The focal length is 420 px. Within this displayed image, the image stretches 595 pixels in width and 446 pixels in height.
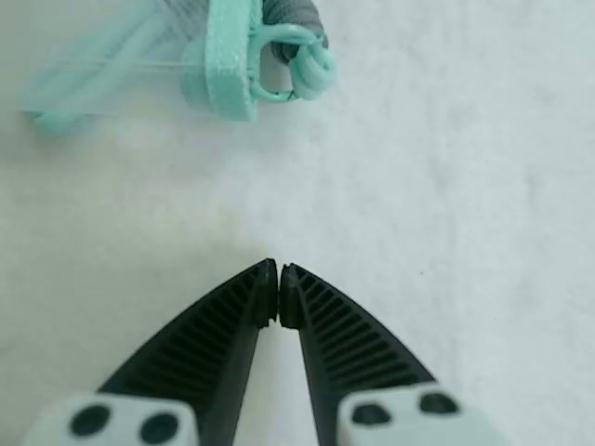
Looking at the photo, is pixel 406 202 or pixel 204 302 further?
pixel 406 202

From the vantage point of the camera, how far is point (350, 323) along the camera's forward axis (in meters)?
0.10

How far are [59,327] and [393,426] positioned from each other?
119 millimetres

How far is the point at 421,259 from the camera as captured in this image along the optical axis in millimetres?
156

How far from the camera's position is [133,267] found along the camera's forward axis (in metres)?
0.15

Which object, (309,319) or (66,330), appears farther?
(66,330)

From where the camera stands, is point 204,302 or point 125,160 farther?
point 125,160

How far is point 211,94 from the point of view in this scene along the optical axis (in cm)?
12.1

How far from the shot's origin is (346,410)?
76mm

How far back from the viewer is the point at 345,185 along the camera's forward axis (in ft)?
0.51

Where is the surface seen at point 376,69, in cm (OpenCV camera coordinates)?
(2.7, -6.0, 16.2)

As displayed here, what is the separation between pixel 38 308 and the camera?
140 mm

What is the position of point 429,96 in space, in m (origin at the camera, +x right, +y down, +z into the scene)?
(0.047, -0.049, 0.163)

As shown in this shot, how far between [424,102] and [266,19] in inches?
2.61

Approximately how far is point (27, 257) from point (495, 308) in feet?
0.54

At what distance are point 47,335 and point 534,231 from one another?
17.6 cm

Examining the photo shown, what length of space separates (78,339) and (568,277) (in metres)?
0.18

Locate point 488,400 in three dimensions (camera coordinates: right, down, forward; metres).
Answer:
(0.065, 0.064, 0.152)

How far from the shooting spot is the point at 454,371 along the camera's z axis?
152 millimetres

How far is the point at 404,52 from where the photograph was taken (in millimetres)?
164

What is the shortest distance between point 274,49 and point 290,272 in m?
0.08
